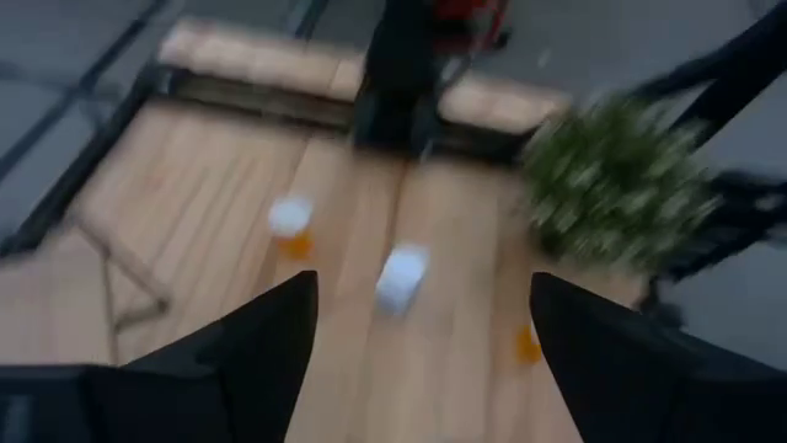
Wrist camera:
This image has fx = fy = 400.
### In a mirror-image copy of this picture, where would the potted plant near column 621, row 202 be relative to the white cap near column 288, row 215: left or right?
left

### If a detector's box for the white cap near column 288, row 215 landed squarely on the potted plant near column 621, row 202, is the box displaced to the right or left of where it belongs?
right

